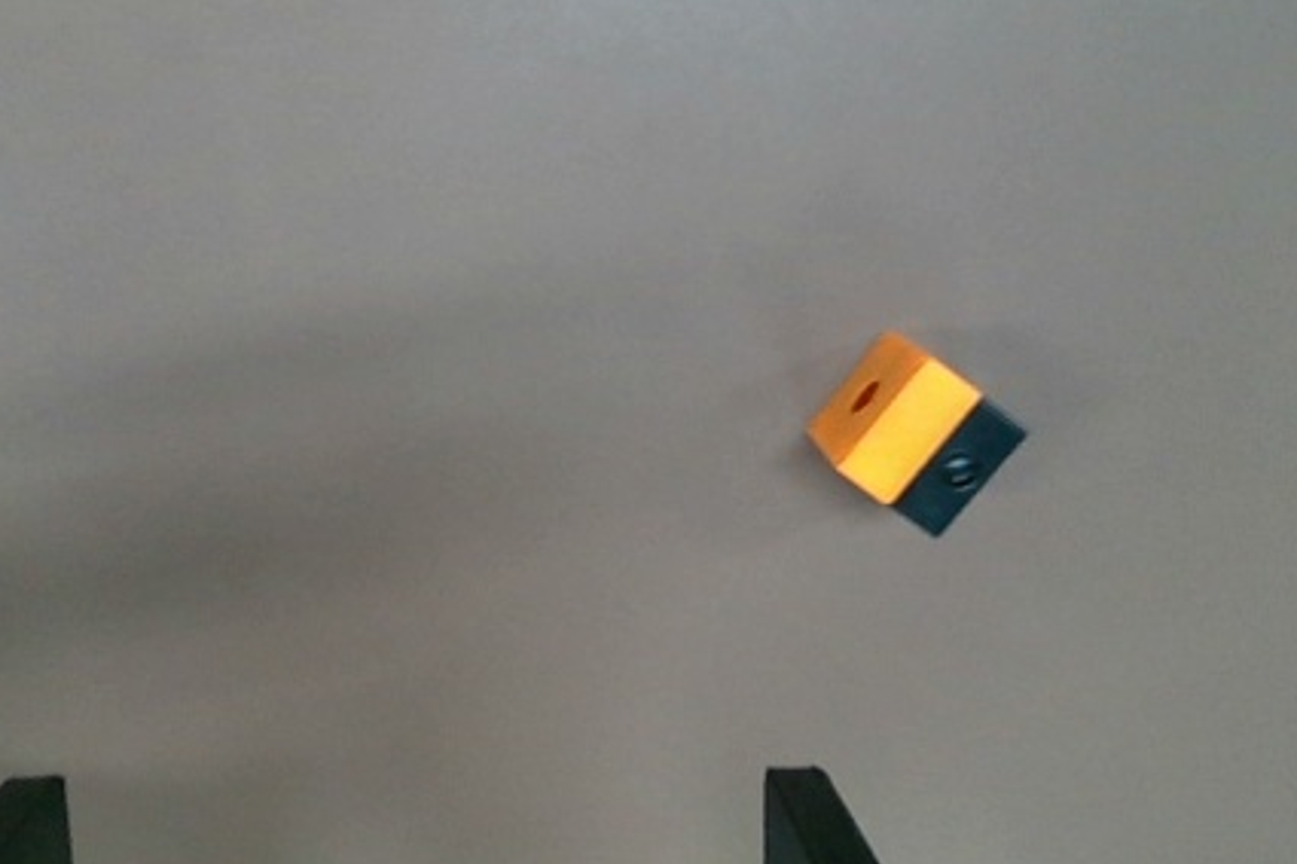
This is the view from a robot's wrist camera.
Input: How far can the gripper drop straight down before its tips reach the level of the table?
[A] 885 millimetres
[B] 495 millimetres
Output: [B] 495 millimetres
